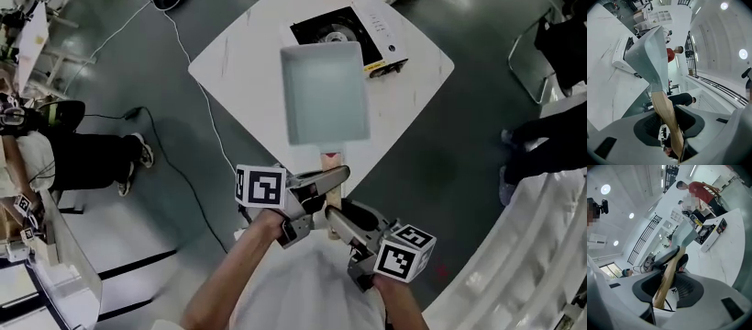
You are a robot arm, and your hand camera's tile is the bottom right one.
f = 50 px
1. what depth is the pan near (688, 235) at
Report lengths in centimetres.
15
2. what depth is the point at (636, 236) at
Report lengths in centimetres.
448
3. what depth is the point at (651, 220) at
Report lengths in centimetres.
469
4. what depth is the point at (635, 260) at
Report lengths in centimetres.
447
